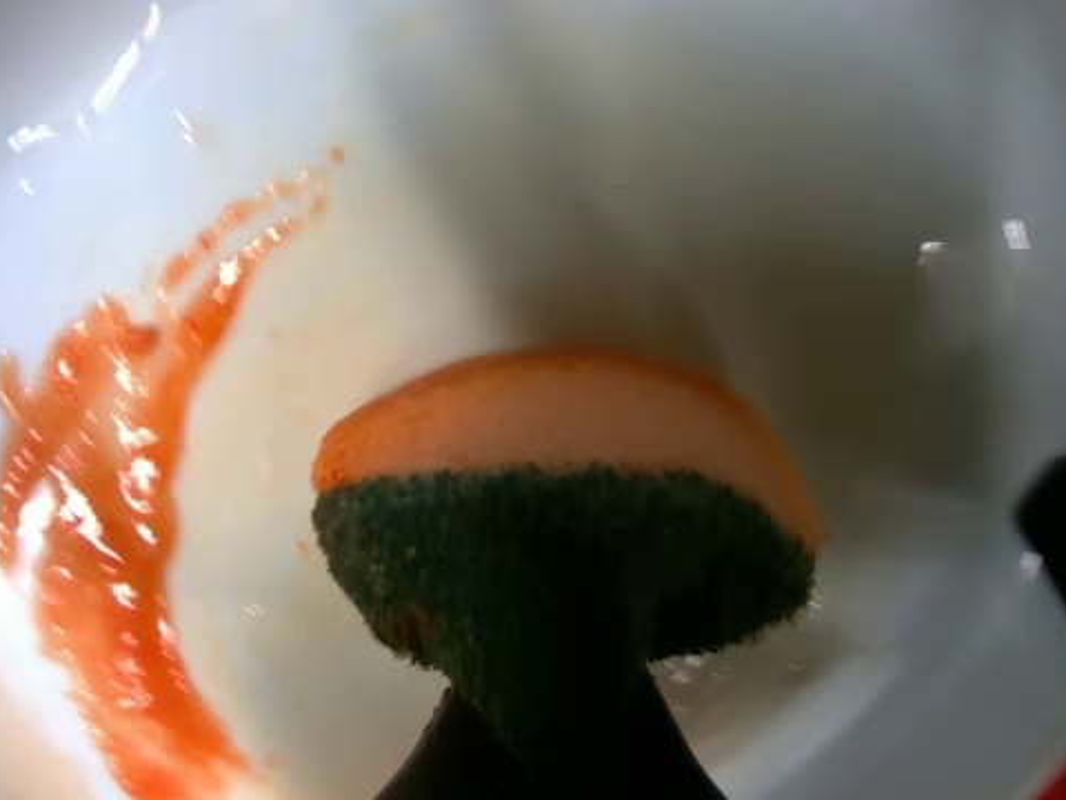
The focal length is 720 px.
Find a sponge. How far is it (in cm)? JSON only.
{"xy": [565, 512], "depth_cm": 7.4}
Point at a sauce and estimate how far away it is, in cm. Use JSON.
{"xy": [92, 441], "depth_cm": 8.2}
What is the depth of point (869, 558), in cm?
11.6
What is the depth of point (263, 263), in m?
0.079
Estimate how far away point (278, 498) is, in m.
0.090
